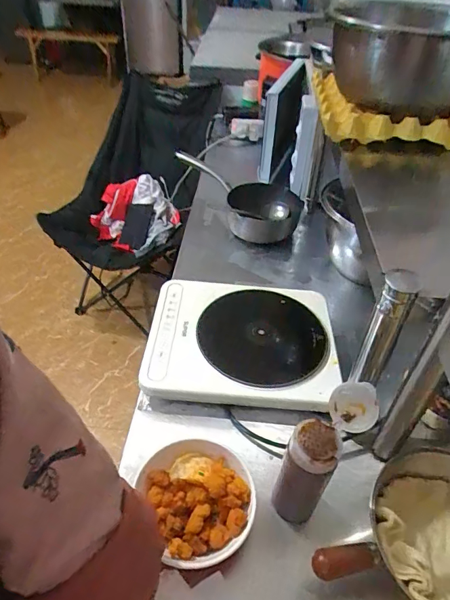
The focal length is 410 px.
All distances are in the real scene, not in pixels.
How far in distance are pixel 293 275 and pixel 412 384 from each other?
0.427 metres

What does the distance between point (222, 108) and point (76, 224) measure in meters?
0.720

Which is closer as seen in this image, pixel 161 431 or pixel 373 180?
pixel 161 431

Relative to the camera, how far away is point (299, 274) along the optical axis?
0.910m

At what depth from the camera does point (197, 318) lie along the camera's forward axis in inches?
27.48

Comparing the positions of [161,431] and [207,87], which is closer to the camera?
[161,431]

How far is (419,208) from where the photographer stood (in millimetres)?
777

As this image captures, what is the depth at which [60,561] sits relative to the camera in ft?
0.987

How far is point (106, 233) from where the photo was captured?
165.7 cm

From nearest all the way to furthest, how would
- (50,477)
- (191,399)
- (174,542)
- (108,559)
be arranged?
(50,477) → (108,559) → (174,542) → (191,399)

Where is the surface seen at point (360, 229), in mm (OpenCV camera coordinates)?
(254, -131, 771)

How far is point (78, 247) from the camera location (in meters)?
1.544

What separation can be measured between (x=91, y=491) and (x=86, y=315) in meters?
1.525

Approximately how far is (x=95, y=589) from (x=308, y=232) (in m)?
0.867

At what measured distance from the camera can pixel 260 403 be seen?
605 mm

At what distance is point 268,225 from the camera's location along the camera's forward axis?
927 millimetres

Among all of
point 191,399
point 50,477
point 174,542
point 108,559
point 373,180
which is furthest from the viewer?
point 373,180

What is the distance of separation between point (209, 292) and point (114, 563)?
493mm

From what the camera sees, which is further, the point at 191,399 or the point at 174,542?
the point at 191,399

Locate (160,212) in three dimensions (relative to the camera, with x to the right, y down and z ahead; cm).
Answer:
(-25.7, -34.9, 163.9)

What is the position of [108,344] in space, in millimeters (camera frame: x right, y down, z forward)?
(-453, 172, 1599)

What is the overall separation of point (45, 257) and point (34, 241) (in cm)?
13.2

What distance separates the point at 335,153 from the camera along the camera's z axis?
0.782 metres
